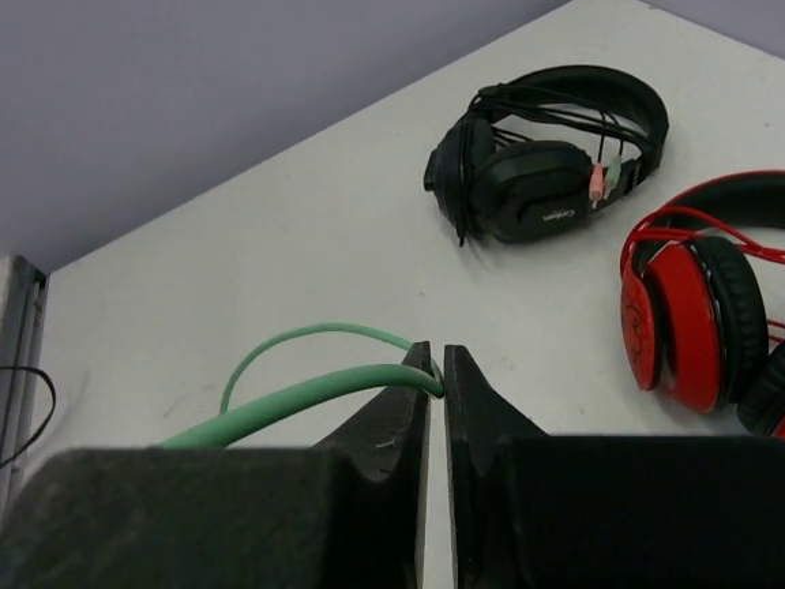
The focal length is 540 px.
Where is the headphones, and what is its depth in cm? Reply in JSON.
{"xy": [507, 186], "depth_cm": 35.3}
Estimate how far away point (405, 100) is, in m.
0.583
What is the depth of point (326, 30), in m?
0.572
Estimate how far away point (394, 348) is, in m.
0.374
